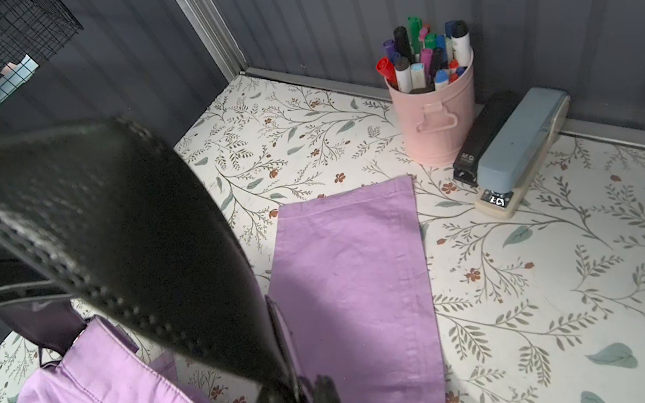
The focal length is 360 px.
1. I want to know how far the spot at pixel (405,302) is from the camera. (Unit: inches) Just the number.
15.0
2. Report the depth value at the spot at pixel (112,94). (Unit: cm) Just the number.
65.6
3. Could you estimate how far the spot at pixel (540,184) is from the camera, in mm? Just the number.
399
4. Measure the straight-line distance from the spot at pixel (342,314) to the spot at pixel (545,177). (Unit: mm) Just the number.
261
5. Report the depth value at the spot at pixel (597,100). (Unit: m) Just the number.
0.416
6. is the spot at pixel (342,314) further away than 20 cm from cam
yep
